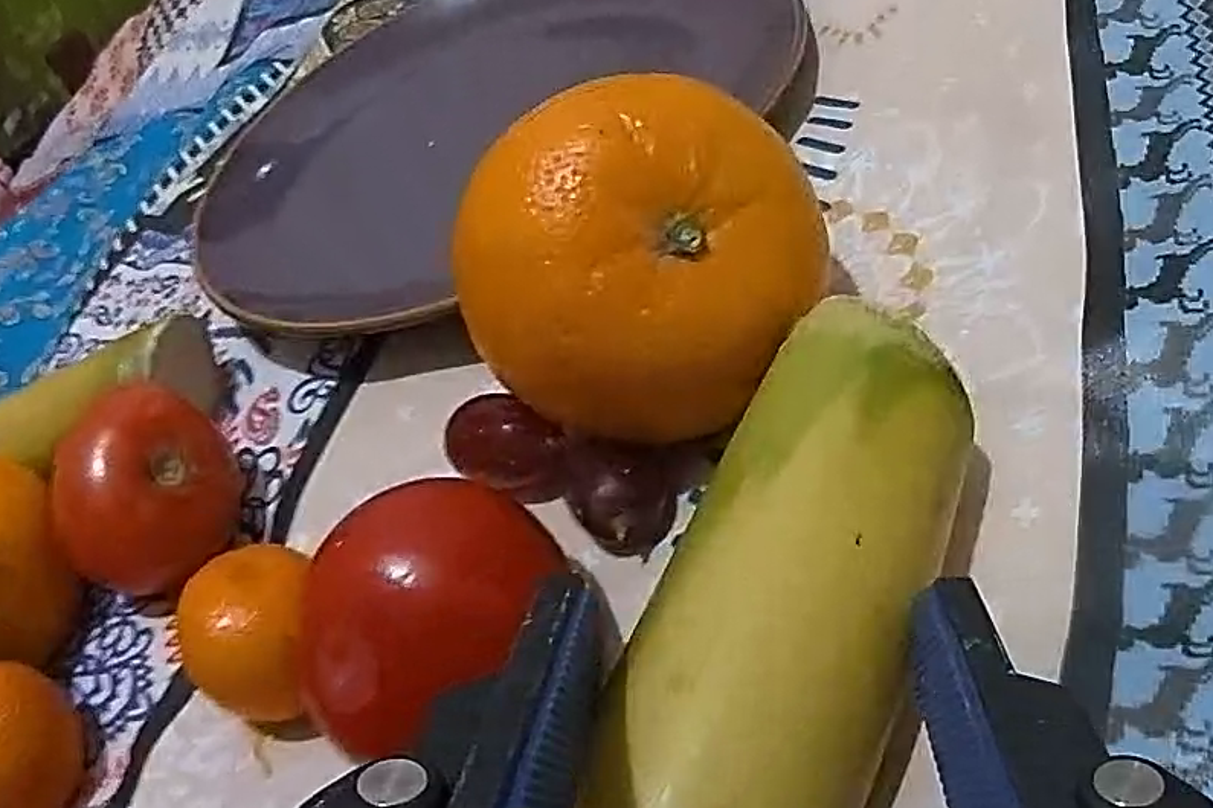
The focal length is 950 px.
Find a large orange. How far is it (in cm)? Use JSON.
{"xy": [637, 238], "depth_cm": 14.9}
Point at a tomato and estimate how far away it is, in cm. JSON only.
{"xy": [424, 581], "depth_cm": 12.9}
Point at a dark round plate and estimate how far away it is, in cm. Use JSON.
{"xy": [322, 230], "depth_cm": 25.7}
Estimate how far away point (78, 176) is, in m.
0.394
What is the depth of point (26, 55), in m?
1.121
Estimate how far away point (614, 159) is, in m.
0.150
